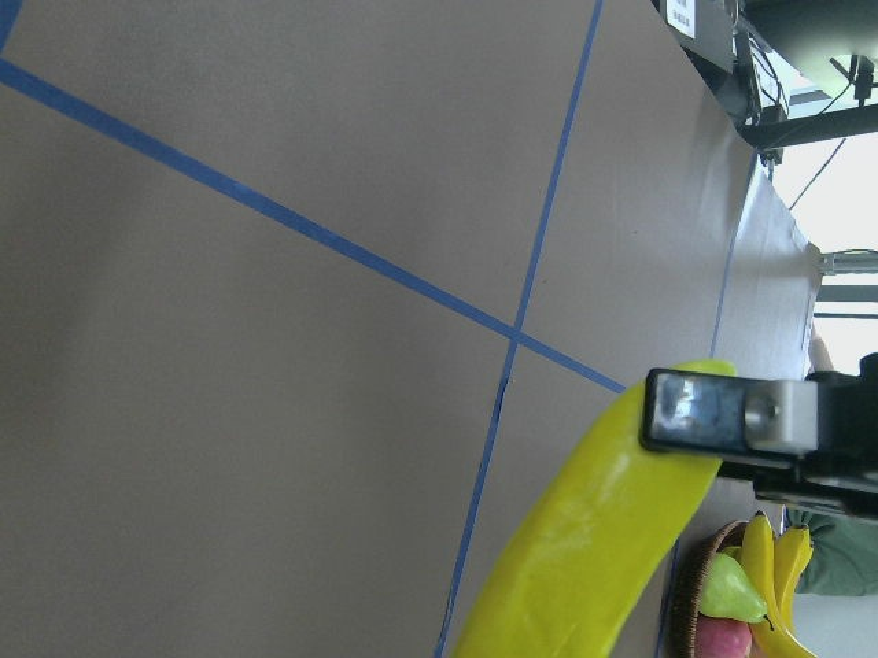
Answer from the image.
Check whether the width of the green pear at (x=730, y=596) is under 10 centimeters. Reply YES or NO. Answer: YES
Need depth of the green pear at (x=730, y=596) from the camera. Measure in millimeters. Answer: It's 733 millimeters away.
